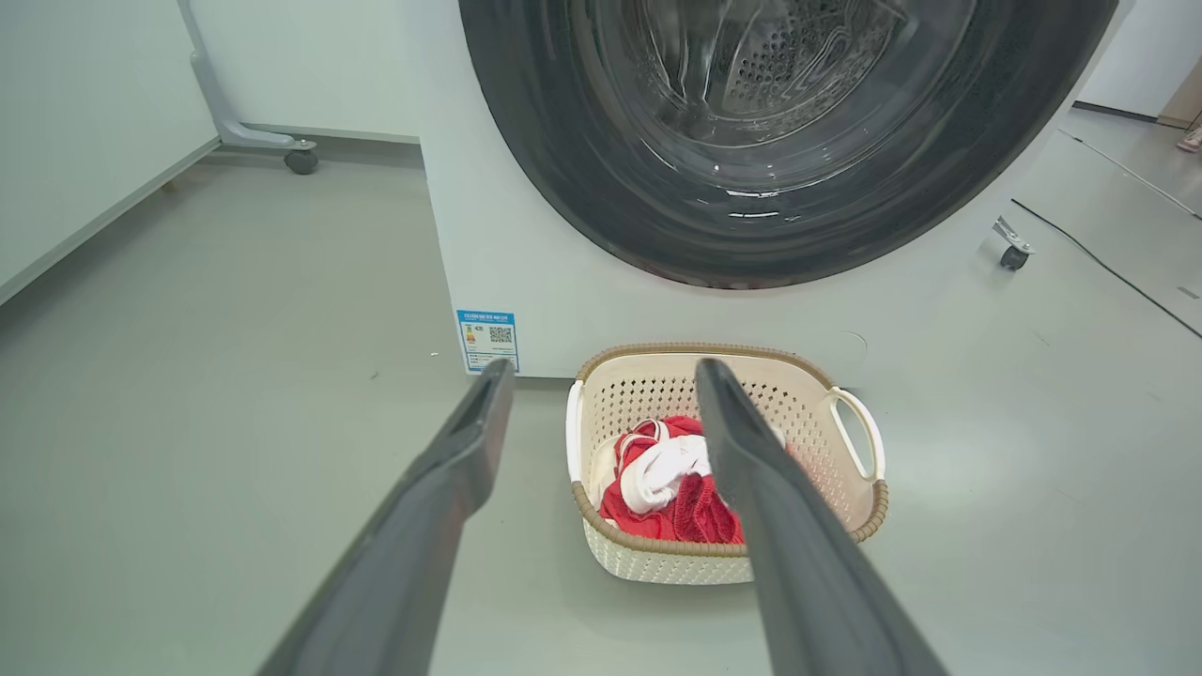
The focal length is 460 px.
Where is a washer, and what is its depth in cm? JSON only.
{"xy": [724, 170], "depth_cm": 43.0}
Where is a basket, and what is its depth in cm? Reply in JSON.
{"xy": [632, 388], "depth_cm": 53.8}
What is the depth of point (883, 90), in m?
0.402
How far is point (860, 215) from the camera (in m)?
0.433
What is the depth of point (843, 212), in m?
0.435
